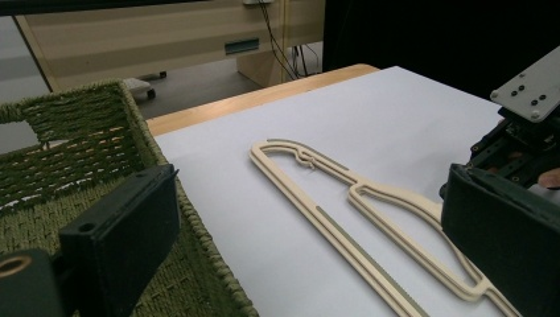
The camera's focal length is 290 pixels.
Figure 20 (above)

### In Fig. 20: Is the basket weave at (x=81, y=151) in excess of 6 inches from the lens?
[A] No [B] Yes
[B]

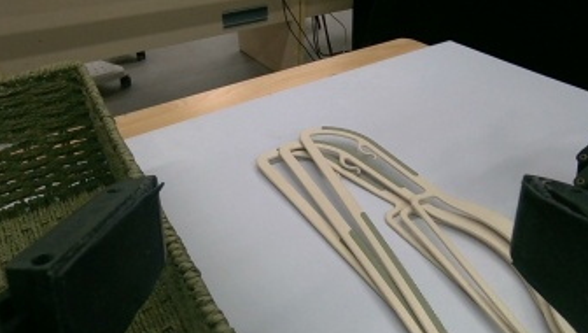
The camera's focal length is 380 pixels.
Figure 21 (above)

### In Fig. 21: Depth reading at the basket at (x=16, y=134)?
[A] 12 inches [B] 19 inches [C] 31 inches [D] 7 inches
[A]

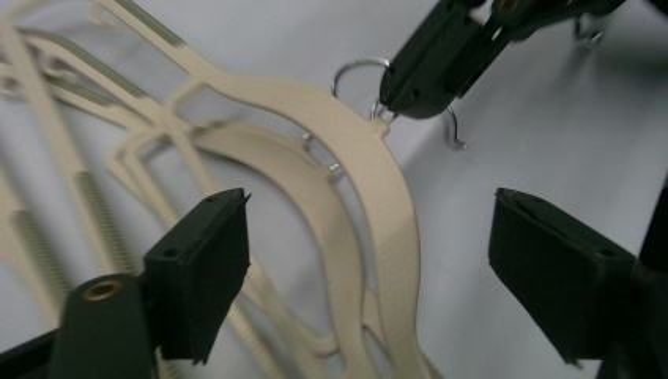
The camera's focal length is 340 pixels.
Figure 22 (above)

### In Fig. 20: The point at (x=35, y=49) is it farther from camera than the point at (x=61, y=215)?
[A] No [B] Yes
[B]

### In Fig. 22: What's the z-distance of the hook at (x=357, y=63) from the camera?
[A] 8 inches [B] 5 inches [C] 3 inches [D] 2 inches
[A]

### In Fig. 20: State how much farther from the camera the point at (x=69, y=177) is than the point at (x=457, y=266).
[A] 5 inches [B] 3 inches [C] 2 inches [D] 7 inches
[C]

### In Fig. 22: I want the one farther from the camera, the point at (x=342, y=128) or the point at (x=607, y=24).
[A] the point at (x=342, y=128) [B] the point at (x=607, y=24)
[B]

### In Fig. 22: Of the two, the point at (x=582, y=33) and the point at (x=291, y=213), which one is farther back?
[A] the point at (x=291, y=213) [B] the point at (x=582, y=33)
[B]

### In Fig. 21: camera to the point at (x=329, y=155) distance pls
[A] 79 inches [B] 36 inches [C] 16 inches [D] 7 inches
[C]

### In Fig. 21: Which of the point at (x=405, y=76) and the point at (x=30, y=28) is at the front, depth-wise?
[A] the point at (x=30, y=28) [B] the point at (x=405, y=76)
[B]

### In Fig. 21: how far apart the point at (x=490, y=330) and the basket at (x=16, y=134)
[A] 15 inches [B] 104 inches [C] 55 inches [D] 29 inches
[A]

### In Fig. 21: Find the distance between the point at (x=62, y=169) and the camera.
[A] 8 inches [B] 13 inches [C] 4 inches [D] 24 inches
[B]

